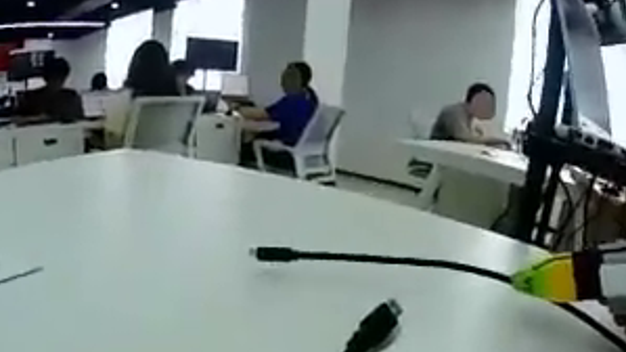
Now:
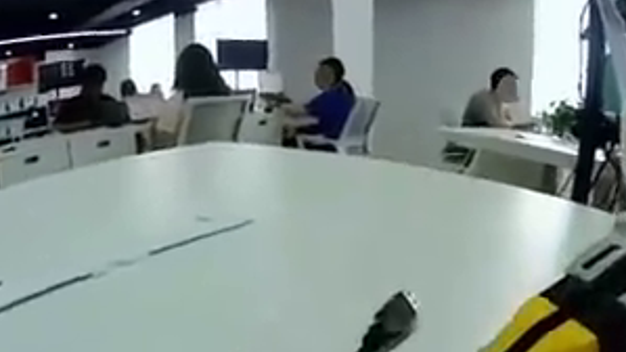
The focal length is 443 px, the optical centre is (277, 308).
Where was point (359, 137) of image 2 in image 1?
[319, 145]
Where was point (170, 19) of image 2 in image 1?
[149, 15]
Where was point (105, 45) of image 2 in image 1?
[83, 36]
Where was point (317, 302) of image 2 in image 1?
out of view
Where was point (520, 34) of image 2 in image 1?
[500, 50]
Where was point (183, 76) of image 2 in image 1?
[134, 74]
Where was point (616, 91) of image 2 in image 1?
[574, 100]
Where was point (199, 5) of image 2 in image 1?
[179, 1]
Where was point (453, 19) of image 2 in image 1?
[432, 30]
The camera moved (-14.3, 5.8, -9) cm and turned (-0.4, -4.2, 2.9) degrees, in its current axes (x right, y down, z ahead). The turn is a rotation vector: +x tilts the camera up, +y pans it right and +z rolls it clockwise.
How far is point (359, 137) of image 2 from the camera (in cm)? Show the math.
In image 1: (319, 145)
Lens distortion: too large to triangulate
Estimated depth ~ 305.6 cm
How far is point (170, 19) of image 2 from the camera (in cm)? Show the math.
In image 1: (149, 15)
Lens distortion: too large to triangulate
Estimated depth ~ 577.8 cm
